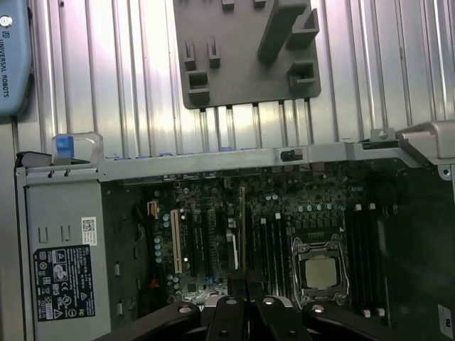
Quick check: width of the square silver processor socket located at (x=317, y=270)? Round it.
Around 4 centimetres, I'd say.
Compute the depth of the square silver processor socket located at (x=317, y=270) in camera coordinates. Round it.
Depth: 39 centimetres.
